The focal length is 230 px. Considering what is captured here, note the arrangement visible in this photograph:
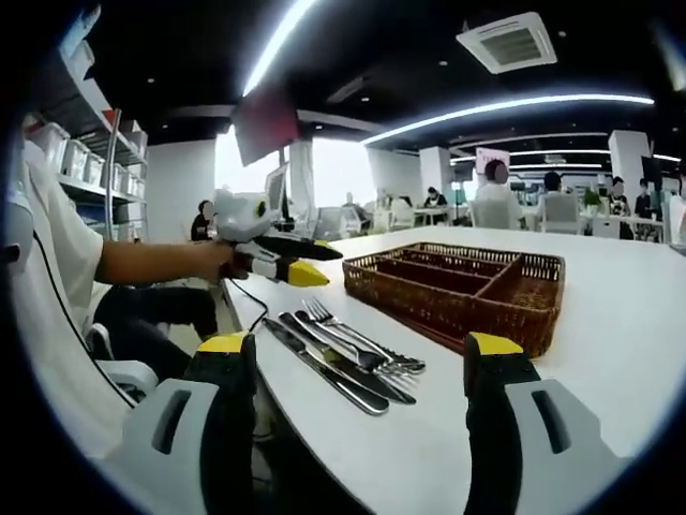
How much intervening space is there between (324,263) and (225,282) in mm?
272

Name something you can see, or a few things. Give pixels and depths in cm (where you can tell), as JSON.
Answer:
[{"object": "brown wicker tray", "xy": [461, 281], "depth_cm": 30.5}, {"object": "outstretched forearm", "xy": [150, 261]}]

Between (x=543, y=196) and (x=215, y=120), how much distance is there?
209.65 inches

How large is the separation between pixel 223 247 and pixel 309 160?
4.714 metres

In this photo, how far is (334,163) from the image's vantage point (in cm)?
495.5

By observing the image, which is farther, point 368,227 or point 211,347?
point 368,227

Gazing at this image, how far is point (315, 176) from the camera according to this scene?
4.685 metres

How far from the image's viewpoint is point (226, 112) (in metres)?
3.037

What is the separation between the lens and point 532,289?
0.289 m

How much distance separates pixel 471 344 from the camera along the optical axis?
0.312 ft

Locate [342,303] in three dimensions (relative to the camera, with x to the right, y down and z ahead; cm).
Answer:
(-2.2, 10.4, 35.2)

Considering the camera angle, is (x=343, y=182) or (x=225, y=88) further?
(x=343, y=182)

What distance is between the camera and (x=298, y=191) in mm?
4444

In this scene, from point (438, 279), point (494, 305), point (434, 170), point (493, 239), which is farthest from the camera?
point (434, 170)

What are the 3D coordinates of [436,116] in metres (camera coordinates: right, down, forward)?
(1.547, -2.337, 3.738)

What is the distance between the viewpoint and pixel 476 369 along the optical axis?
0.074 metres

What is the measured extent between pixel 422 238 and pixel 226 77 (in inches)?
134.76

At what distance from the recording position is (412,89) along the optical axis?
9.957 feet
